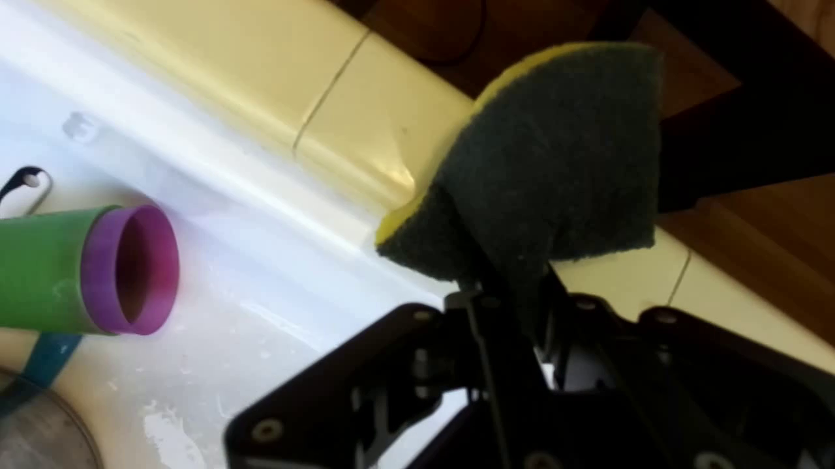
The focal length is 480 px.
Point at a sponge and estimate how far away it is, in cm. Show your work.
Location: (554, 150)
Opposite edges: (493, 264), (656, 54)
Apparent size = √((656 − 493)² + (264 − 54)²) = 266 px
Real size ≈ 6.8 cm
Depth = focal length × real size ÷ apparent size = 480 × 6.8 ÷ 266 = 12.3 cm
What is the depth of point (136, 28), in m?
0.160
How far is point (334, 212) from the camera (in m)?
0.194
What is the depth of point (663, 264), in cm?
19.1
